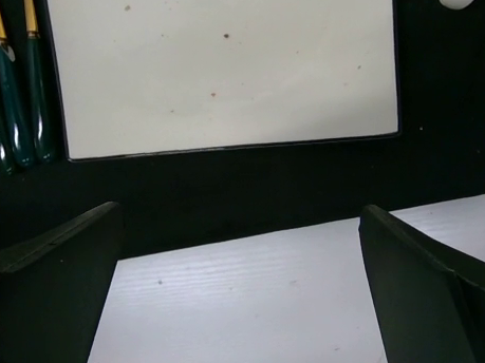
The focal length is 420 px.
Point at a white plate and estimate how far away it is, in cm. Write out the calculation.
Position in the image: (211, 29)
Edges: (54, 34), (392, 21)
Span in pixels = √((392 − 54)² + (34 − 21)²) = 338 px
True span ≈ 20.8 cm
Distance = focal length × true span ÷ span in pixels = 420 × 20.8 ÷ 338 = 25.8 cm
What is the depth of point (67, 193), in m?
0.293
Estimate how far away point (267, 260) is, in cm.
29.9
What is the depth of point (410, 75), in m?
0.257
